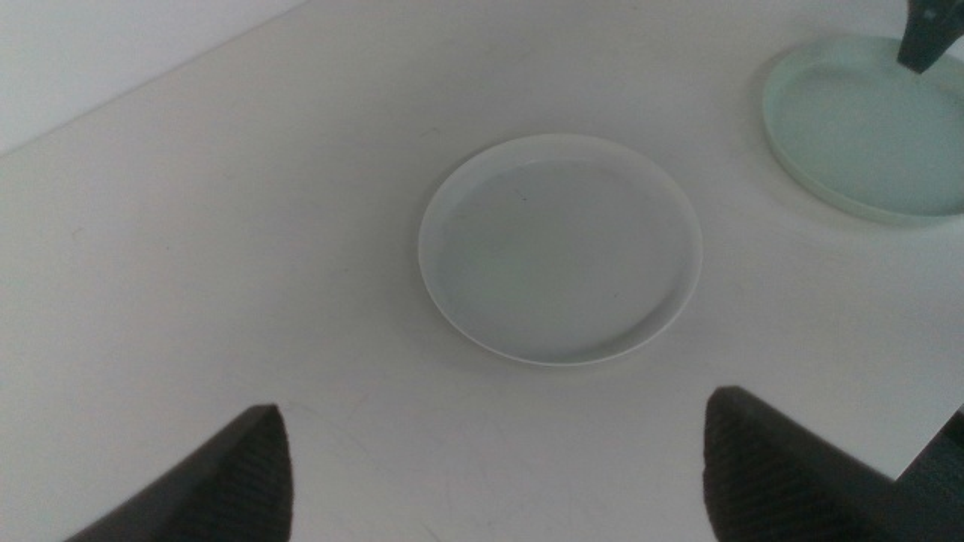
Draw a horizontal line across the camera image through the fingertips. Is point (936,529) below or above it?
below

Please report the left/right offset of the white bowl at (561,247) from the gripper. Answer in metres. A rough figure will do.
right: 0.05m

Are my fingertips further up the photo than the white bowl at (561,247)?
no

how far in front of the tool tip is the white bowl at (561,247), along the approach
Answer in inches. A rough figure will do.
14in

